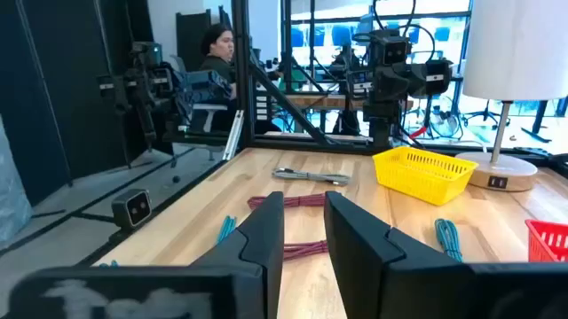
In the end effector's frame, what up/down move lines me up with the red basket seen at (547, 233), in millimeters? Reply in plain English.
The TCP, moving up or down in the gripper's own frame to center on the red basket seen at (547, 233), needs to go 141mm down.
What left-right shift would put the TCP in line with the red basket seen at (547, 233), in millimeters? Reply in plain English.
Centering the tool tip on the red basket seen at (547, 233) calls for a sideways translation of 296mm right.
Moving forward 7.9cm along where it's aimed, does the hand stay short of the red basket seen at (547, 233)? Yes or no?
Yes
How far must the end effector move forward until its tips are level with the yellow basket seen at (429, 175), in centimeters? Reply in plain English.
Depth-wise, along the approach, the yellow basket seen at (429, 175) lies in front of the fingers by 34.2cm.
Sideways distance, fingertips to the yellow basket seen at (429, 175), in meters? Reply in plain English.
Seen from the wrist camera, the yellow basket seen at (429, 175) is offset from the fingertips by 0.234m right.
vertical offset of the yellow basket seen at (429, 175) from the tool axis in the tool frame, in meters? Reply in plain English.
For the arm to point straight at the yellow basket seen at (429, 175), its up/down shift in gripper coordinates is 0.139m down.
